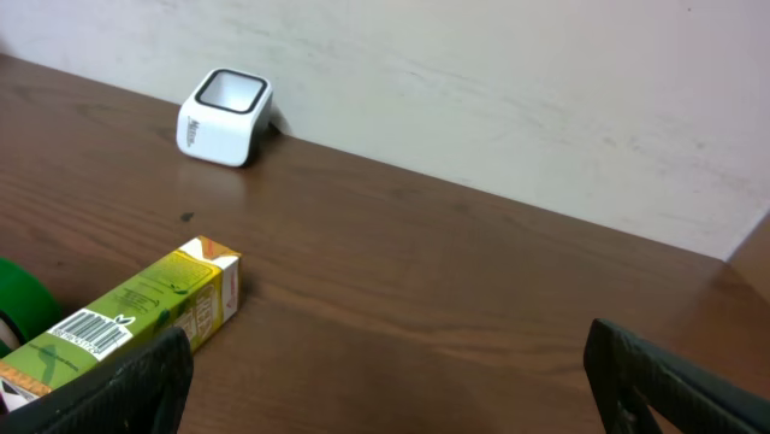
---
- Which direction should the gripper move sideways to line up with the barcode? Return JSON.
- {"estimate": "left"}
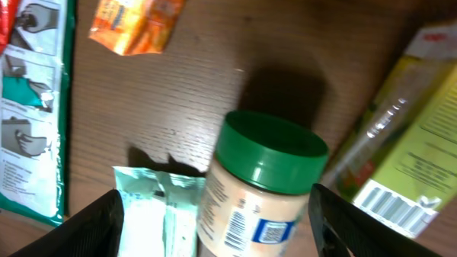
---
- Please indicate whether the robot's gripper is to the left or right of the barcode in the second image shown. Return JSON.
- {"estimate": "left"}
